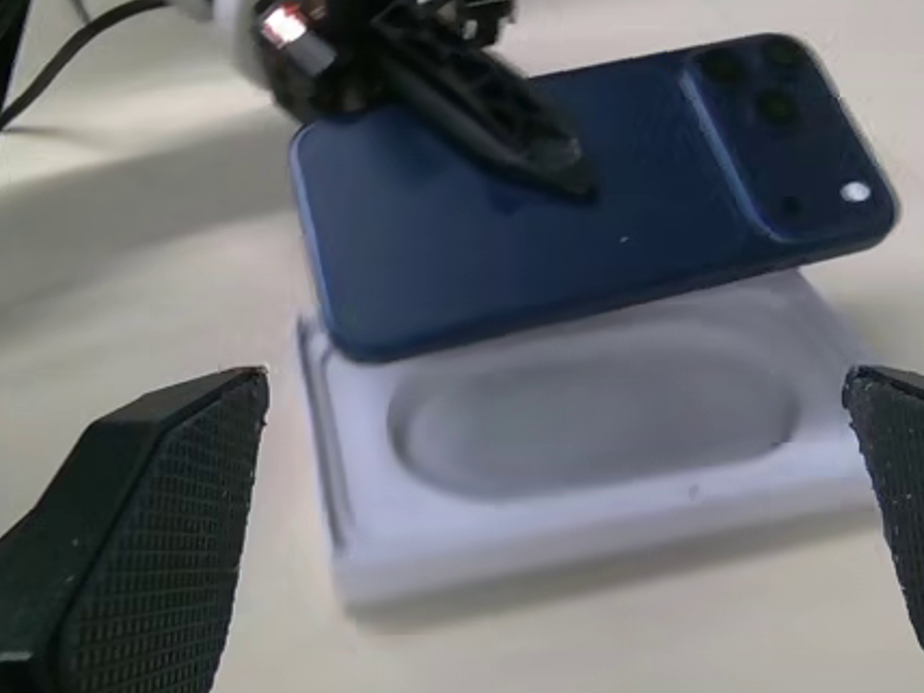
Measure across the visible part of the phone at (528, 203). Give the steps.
Physical size ≈ 15.3 cm
Endpoints: (310, 250), (857, 133)
Size in pixels = √((857 - 310)² + (250 - 133)²) = 559 px
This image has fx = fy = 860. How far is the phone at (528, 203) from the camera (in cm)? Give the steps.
Depth = focal length · physical size / size in pixels = 860 · 15.3 / 559 = 23.5 cm
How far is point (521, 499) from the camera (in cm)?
23.1
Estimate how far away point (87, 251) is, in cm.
31.5
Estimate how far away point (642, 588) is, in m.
0.214
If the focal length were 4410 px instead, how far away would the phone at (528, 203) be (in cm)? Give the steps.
Depth = focal length · physical size / size in pixels = 4410 · 15.3 / 559 = 120.7 cm
